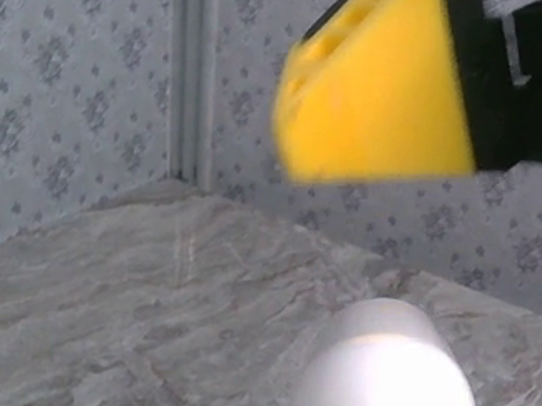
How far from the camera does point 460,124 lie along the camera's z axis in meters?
0.156

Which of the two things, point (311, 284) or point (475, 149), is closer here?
point (475, 149)

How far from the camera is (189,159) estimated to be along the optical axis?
945 mm

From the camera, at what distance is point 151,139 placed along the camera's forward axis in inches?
35.55

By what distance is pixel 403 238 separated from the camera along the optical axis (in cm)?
81.7

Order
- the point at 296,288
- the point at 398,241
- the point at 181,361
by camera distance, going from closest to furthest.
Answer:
1. the point at 181,361
2. the point at 296,288
3. the point at 398,241

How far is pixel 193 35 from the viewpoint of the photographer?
0.879 meters

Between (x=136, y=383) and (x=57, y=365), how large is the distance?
0.065 meters

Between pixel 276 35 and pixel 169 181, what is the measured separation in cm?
23.2

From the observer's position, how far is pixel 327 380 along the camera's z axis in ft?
0.232

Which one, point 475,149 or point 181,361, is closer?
point 475,149

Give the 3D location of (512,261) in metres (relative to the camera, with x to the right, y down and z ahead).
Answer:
(0.285, 0.068, 0.744)

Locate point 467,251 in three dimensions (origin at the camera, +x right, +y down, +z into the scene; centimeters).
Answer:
(23.9, 5.8, 77.4)

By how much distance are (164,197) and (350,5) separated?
2.260ft

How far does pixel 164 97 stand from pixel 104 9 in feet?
0.516

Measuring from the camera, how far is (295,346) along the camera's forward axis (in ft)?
1.899

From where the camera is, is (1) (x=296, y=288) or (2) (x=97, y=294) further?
(1) (x=296, y=288)

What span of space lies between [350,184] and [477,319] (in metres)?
0.267

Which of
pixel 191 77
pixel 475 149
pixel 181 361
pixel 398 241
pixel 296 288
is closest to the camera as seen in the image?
pixel 475 149

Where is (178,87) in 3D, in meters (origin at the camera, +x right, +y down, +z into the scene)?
(-0.119, -0.150, 0.906)

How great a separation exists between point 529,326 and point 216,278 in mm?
325

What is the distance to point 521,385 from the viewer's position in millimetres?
552

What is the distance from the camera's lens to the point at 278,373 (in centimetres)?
54.2
